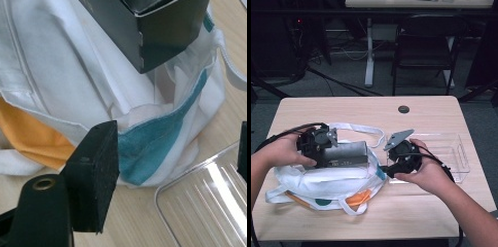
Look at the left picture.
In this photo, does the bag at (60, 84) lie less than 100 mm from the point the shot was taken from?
no

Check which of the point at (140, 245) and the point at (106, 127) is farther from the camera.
point at (140, 245)

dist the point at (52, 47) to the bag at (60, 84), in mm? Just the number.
44

